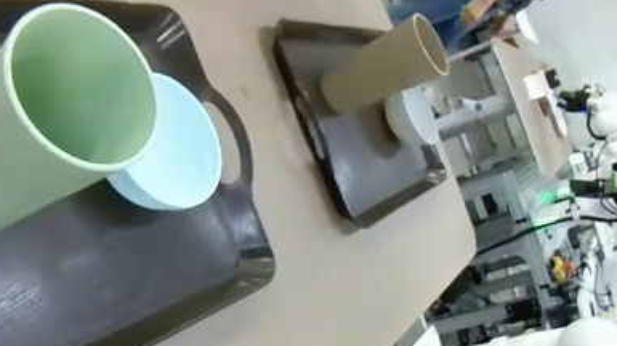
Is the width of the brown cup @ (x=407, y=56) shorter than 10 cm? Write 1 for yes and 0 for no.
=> 1
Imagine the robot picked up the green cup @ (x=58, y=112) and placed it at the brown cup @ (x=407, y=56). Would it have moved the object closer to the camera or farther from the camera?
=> farther
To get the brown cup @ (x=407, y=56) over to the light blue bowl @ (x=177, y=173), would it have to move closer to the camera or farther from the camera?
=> closer
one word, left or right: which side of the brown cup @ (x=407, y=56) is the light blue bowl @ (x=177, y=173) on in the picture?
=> left
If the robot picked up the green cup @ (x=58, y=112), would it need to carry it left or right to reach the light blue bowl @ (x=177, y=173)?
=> right
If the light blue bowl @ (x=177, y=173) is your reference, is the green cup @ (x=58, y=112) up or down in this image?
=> up
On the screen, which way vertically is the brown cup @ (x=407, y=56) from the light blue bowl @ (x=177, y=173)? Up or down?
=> up
